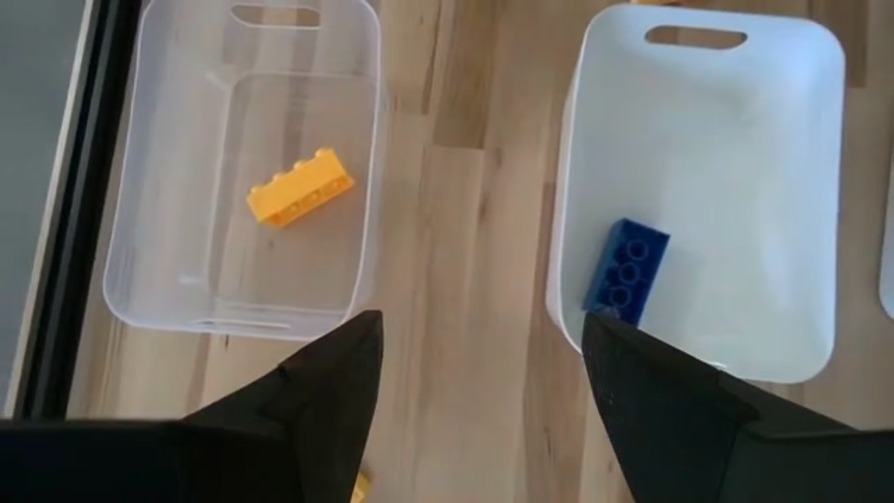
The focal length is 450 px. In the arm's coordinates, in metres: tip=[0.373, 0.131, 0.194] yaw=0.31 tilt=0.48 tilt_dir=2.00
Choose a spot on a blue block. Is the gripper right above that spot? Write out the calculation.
Blue block: pixel (625, 268)
Where the gripper would land: (484, 321)
Error right in the image ≈ 0.092 m
Error up in the image ≈ 0.035 m
Image right, in the arm's axes = (cos(yaw), sin(yaw)) = (cos(0.31), sin(0.31)) = (0.952, 0.305)
Image up, in the arm's axes = (-sin(yaw), cos(yaw)) = (-0.305, 0.952)
Move = error right × image right + error up × image up = 0.092 × (0.952, 0.305) + 0.035 × (-0.305, 0.952) = (0.077, 0.061) m
Goal = tip + move = (0.373, 0.131) + (0.077, 0.061) = (0.450, 0.192) m
Distance to move = √(0.077² + 0.061²) = 0.098 m
Lined up (within 0.02 m)? 0.098 ≥ 0.02, so no
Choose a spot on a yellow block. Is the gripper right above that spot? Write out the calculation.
Yellow block: pixel (298, 187)
Where the gripper would land: (484, 321)
Error right in the image ≈ -0.119 m
Error up in the image ≈ 0.087 m
Image right, in the arm's axes = (cos(yaw), sin(yaw)) = (cos(0.31), sin(0.31)) = (0.952, 0.305)
Image up, in the arm's axes = (-sin(yaw), cos(yaw)) = (-0.305, 0.952)
Move = error right × image right + error up × image up = -0.119 × (0.952, 0.305) + 0.087 × (-0.305, 0.952) = (-0.140, 0.047) m
Goal = tip + move = (0.373, 0.131) + (-0.140, 0.047) = (0.233, 0.178) m
Distance to move = √((-0.140)² + 0.047²) = 0.148 m
Lined up (within 0.02 m)? 0.148 ≥ 0.02, so no
